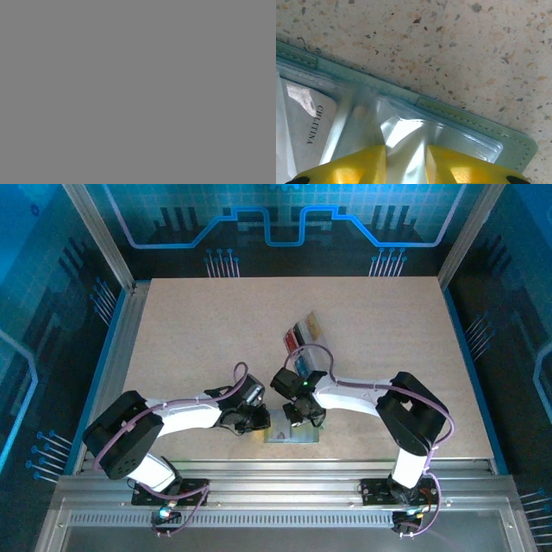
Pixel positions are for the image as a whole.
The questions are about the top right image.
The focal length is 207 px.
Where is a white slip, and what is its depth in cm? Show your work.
Location: (308, 124)
Endpoints: (288, 126), (333, 119)
Apparent size = √((333 - 288)² + (126 - 119)²) = 46 px
Real size ≈ 2.0 cm
Depth = focal length × real size / apparent size = 207 × 2.0 / 46 = 9.0 cm
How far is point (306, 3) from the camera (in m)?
0.079
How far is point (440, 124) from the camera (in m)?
0.090
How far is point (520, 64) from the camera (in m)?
0.084
